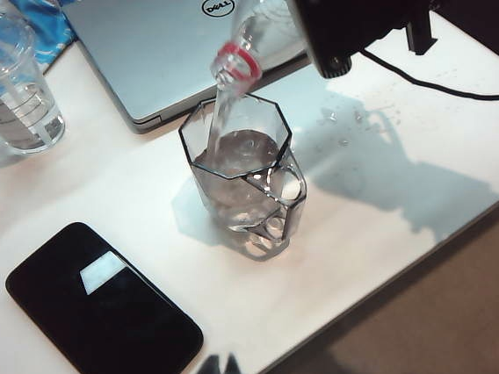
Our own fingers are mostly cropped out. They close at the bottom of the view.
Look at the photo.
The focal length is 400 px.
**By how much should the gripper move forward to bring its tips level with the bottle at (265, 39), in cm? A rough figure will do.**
23 centimetres

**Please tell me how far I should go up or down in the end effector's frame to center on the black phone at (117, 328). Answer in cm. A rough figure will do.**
Down by 15 centimetres

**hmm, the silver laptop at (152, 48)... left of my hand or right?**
Left

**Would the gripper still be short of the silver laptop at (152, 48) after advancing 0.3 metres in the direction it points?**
Yes

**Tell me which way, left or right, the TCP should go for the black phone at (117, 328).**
Left

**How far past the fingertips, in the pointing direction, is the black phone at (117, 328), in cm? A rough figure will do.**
16 centimetres

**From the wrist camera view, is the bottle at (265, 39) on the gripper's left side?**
No

